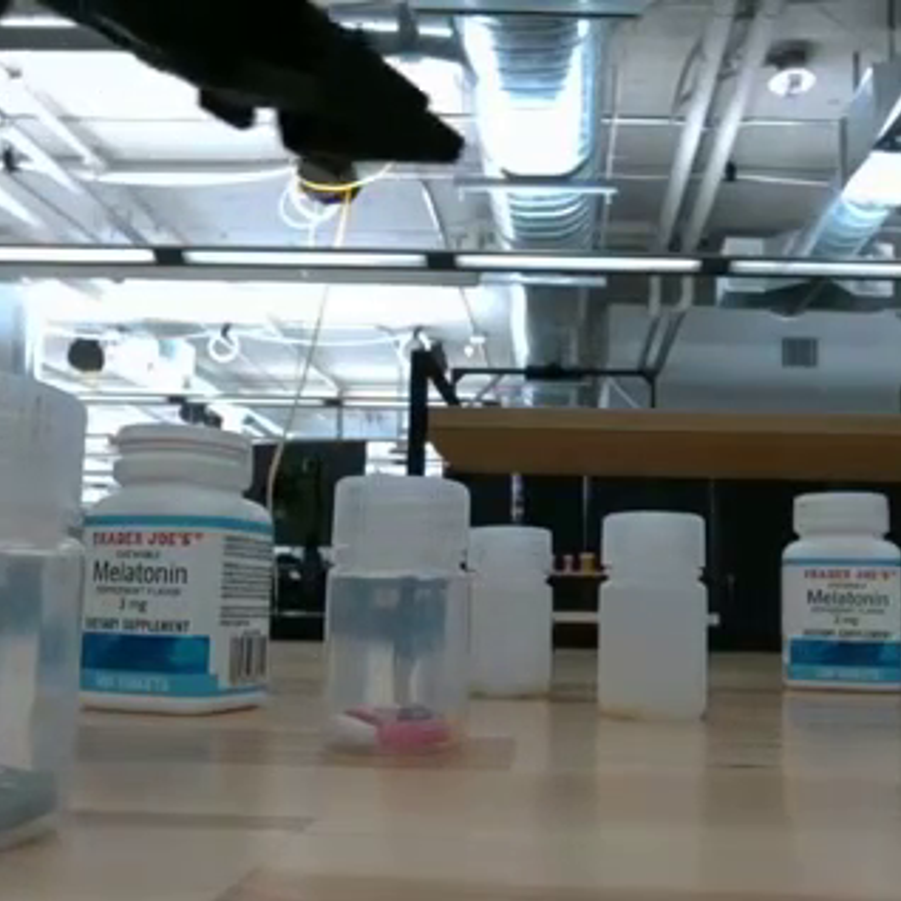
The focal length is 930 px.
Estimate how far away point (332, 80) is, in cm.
33.3
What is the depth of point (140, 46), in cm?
29.8
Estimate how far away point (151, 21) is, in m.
0.32
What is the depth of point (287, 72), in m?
0.33
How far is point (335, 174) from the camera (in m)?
0.45
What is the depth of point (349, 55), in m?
0.33
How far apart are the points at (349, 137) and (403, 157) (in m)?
0.03
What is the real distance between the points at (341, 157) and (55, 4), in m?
0.12
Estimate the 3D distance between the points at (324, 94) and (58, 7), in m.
0.14
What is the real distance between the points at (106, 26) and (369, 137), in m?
0.12
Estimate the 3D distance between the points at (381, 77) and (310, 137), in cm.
8.3
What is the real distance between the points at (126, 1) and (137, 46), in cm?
1.5
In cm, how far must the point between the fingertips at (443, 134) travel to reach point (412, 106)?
2.8
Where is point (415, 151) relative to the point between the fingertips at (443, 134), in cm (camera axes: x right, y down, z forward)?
-1.5, -0.3, 2.6
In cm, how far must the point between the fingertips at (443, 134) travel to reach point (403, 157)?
3.4
